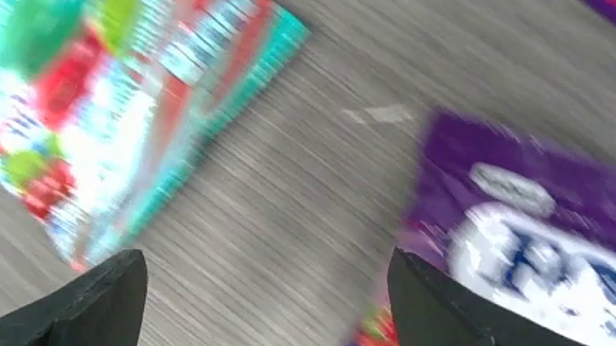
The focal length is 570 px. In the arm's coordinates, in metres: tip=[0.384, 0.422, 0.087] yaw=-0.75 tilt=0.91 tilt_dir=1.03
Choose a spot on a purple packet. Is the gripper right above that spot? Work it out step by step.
Purple packet: pixel (593, 250)
Spot straight below the gripper: (316, 243)
Error right in the image ≈ 0.091 m
Error up in the image ≈ 0.001 m
Image right, in the arm's axes = (cos(yaw), sin(yaw)) = (cos(-0.75), sin(-0.75)) = (0.732, -0.682)
Image up, in the arm's axes = (-sin(yaw), cos(yaw)) = (0.682, 0.732)
Move = error right × image right + error up × image up = 0.091 × (0.732, -0.682) + 0.001 × (0.682, 0.732) = (0.067, -0.061) m
New position = tip + move = (0.384, 0.422) + (0.067, -0.061) = (0.451, 0.361) m
Length of the move = √(0.067² + (-0.061)²) = 0.091 m
Lined up (within 0.02 m)? 0.091 ≥ 0.02, so no
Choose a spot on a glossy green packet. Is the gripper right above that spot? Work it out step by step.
Glossy green packet: pixel (81, 43)
Spot straight below the gripper: (316, 243)
Error right in the image ≈ -0.084 m
Error up in the image ≈ 0.076 m
Image right, in the arm's axes = (cos(yaw), sin(yaw)) = (cos(-0.75), sin(-0.75)) = (0.732, -0.682)
Image up, in the arm's axes = (-sin(yaw), cos(yaw)) = (0.682, 0.732)
Move = error right × image right + error up × image up = -0.084 × (0.732, -0.682) + 0.076 × (0.682, 0.732) = (-0.010, 0.113) m
New position = tip + move = (0.384, 0.422) + (-0.010, 0.113) = (0.374, 0.535) m
Length of the move = √((-0.010)² + 0.113²) = 0.113 m
Lined up (within 0.02 m)? 0.113 ≥ 0.02, so no
